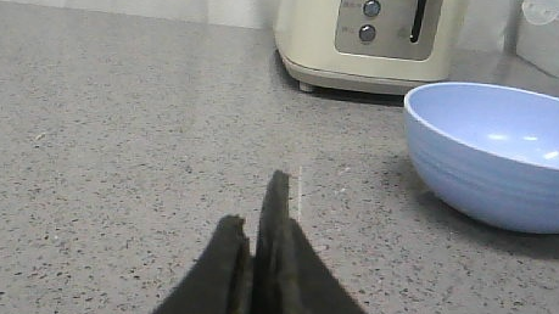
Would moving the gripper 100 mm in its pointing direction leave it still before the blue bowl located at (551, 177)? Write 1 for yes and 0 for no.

1

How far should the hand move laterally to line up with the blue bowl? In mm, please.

right: 139

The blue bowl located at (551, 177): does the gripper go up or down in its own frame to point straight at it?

down

